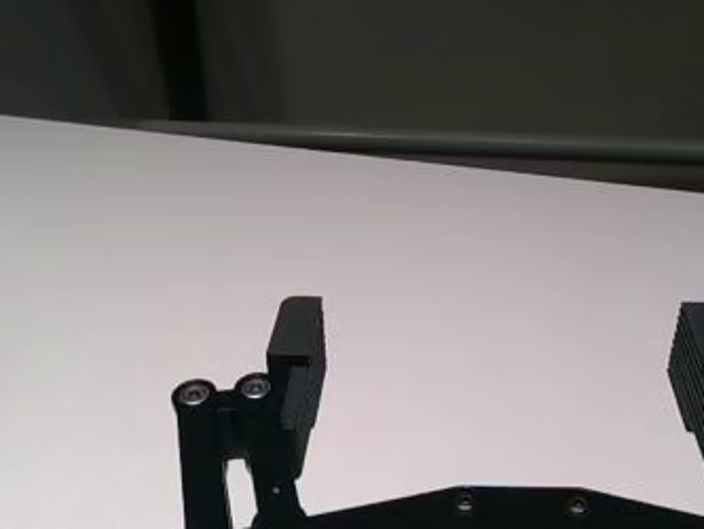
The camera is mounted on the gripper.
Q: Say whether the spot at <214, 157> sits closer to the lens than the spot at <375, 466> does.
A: No
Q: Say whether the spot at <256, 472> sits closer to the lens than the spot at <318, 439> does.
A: Yes
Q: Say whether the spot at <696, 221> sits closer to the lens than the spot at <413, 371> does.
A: No
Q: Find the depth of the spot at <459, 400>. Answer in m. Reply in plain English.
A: Maybe 0.310 metres.
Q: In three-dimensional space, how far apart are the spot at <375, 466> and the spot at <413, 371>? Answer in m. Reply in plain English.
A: Somewhere around 0.050 metres.
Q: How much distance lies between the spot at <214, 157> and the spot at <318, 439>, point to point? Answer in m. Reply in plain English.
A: Straight line: 0.238 metres.
